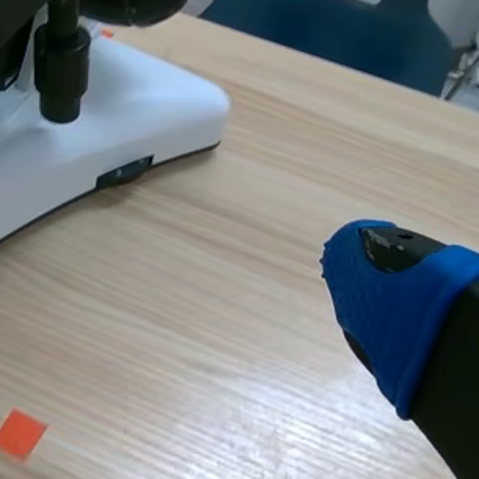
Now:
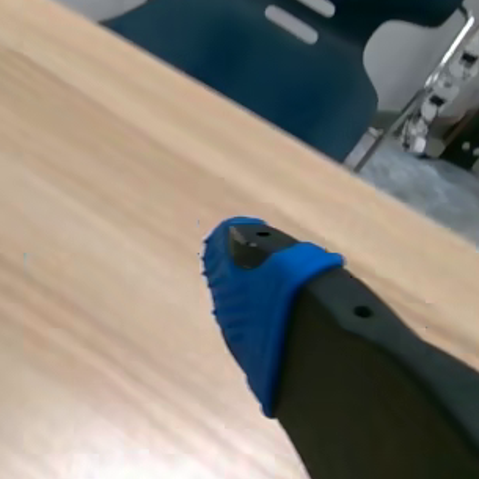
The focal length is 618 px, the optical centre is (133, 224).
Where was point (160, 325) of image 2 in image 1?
hidden
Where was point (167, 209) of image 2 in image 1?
[398, 185]
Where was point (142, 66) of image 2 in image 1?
[324, 72]
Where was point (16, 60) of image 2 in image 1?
[235, 89]
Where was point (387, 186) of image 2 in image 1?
hidden
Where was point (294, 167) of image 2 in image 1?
[472, 130]
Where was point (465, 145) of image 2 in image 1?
out of view
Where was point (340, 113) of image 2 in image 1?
[420, 65]
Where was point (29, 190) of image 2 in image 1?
[298, 190]
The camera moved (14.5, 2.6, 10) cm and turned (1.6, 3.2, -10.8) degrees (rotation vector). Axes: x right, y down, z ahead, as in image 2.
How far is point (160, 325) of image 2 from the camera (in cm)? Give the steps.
Same point in image 1: hidden, so can't triangulate
Estimated depth ≈ 29.4 cm
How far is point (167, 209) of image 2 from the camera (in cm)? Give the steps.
Same point in image 1: (398, 185)
Lens distortion: small
Corrected for the turn = (398, 185) rotated by (-1.6, -3.2, 10.8) degrees = (359, 249)
Shift in x = 359 − 167 = 192 px
Pixels from centre = 359 − 133 = 226 px
Depth = (focal length × move right − pixels from centre × move ahead) ÷ shift = (618 × 14.5 − 226 × 10) ÷ 192 = (8961 − 2260) ÷ 192 = 6701 ÷ 192 = 34.9 cm
